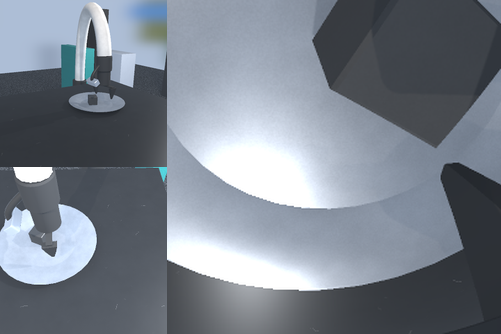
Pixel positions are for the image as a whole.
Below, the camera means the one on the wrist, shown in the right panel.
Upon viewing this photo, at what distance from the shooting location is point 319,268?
0.174m

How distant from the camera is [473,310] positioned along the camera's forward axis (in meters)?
0.309

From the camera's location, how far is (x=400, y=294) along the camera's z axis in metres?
0.246

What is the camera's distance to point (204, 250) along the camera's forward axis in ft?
0.497

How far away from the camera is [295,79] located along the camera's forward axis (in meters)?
0.113

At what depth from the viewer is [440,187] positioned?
0.523 ft

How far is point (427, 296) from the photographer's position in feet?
0.845

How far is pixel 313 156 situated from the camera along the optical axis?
13.6 centimetres

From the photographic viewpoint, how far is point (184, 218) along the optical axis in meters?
0.139
